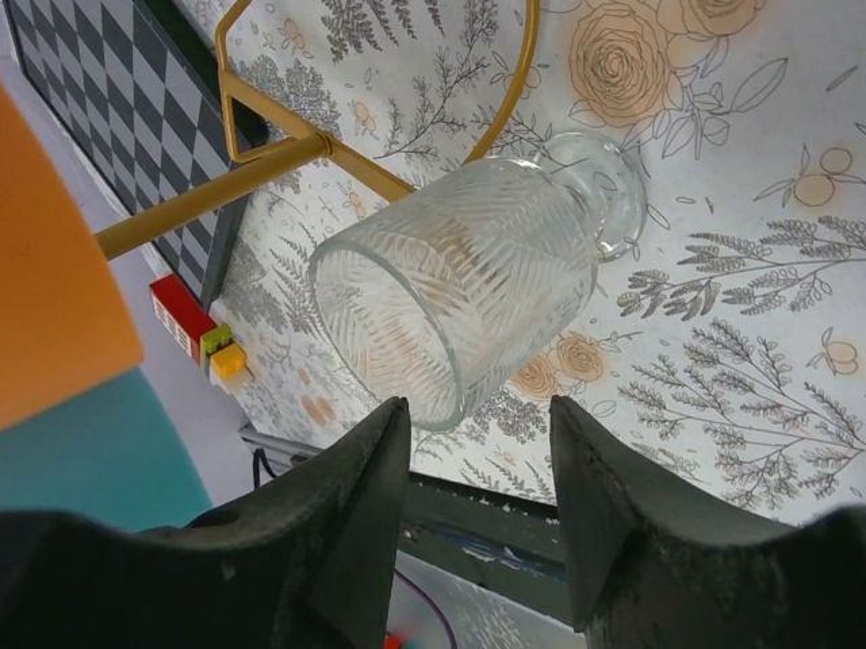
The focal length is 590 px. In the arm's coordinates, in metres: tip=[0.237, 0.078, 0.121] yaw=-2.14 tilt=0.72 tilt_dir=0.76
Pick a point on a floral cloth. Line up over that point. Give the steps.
Floral cloth: pixel (804, 350)
Where the gripper would land: (687, 220)
Gap right in the picture ≈ 0.053 m
Gap up in the picture ≈ -0.033 m
Picture right, in the arm's axes = (cos(yaw), sin(yaw)) = (cos(-2.14), sin(-2.14)) = (-0.539, -0.842)
Picture up, in the arm's axes = (-sin(yaw), cos(yaw)) = (0.842, -0.539)
Move = gap right × picture right + gap up × picture up = 0.053 × (-0.539, -0.842) + (-0.033) × (0.842, -0.539) = (-0.056, -0.027) m
Target = tip + move = (0.237, 0.078) + (-0.056, -0.027) = (0.181, 0.051) m
Length of the move = √((-0.056)² + (-0.027)²) = 0.062 m
Lined up before moving (within 0.02 m)? 0.062 ≥ 0.02, so no
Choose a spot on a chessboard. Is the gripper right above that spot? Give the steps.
Chessboard: pixel (119, 66)
Where the gripper would land: (687, 220)
Gap right in the picture ≈ -0.434 m
Gap up in the picture ≈ -0.021 m, after correcting for the viewing angle (in raw pixels, the point is above the landing spot)
Picture right, in the arm's axes = (cos(yaw), sin(yaw)) = (cos(-2.14), sin(-2.14)) = (-0.539, -0.842)
Picture up, in the arm's axes = (-sin(yaw), cos(yaw)) = (0.842, -0.539)
Move = gap right × picture right + gap up × picture up = -0.434 × (-0.539, -0.842) + (-0.021) × (0.842, -0.539) = (0.216, 0.377) m
Target = tip + move = (0.237, 0.078) + (0.216, 0.377) = (0.453, 0.455) m
Length of the move = √(0.216² + 0.377²) = 0.434 m
Lined up (within 0.02 m)? 0.434 ≥ 0.02, so no
